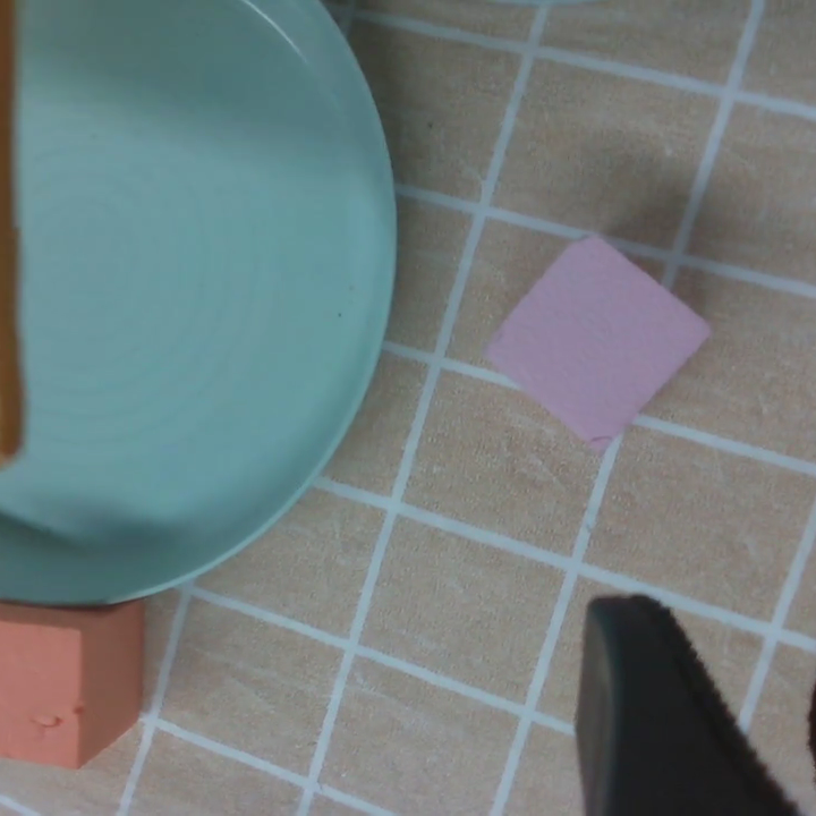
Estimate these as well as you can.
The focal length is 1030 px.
Question: Would you mind estimating how wide the pink cube at <600, 336> is? (in inches) Number only.
Answer: 1.3

Question: What depth does the camera see the pink cube at <600, 336> at? (in inches) Number only.
Answer: 8.7

